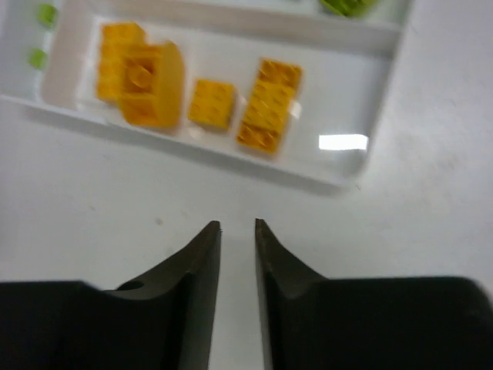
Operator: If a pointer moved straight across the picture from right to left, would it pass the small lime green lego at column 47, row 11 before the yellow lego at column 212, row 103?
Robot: no
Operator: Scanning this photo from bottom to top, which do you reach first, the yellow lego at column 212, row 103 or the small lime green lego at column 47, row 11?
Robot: the yellow lego
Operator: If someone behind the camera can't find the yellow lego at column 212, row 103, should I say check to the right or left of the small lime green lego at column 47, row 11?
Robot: right
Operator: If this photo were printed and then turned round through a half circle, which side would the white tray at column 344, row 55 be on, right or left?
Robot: left
